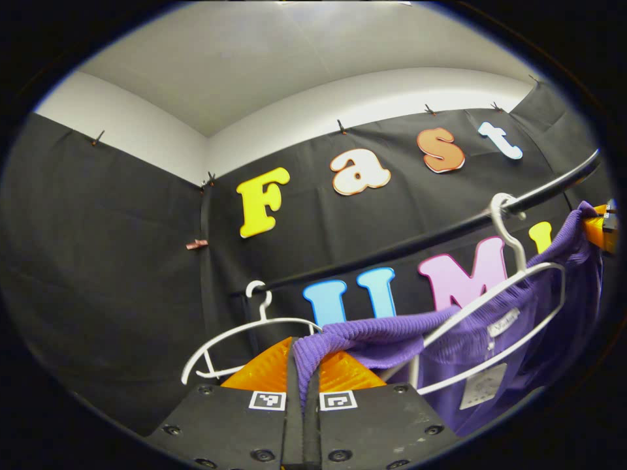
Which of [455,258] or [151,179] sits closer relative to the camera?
[455,258]

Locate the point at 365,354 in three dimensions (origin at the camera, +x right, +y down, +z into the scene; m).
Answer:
(0.039, 0.097, 0.123)

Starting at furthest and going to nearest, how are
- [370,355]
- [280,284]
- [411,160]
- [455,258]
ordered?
[411,160]
[455,258]
[280,284]
[370,355]

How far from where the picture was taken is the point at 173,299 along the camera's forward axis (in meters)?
0.694

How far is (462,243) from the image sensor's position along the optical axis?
551mm

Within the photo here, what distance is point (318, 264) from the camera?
2.369 feet

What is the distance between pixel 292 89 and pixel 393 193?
2187 millimetres

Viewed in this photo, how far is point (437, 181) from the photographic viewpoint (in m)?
0.653

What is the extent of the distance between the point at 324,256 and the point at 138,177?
3.212ft

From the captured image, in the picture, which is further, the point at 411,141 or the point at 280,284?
the point at 411,141

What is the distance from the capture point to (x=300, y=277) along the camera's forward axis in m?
0.310

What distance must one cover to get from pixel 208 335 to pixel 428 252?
3.189 ft

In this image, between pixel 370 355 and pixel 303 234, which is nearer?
pixel 370 355

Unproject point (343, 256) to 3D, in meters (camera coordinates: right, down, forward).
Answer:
(0.101, 0.084, 0.699)

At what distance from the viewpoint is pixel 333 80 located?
1.758 meters

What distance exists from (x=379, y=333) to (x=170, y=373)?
0.860m

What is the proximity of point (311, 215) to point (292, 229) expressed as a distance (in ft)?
0.322

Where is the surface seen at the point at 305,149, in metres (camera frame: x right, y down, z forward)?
(-0.037, -0.492, 0.973)

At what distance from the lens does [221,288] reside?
0.836 metres

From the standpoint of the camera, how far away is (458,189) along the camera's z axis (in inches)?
23.92

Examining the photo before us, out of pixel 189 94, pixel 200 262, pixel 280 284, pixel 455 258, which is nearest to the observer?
pixel 280 284

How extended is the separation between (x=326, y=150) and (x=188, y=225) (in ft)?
2.725

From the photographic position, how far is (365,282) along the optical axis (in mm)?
639
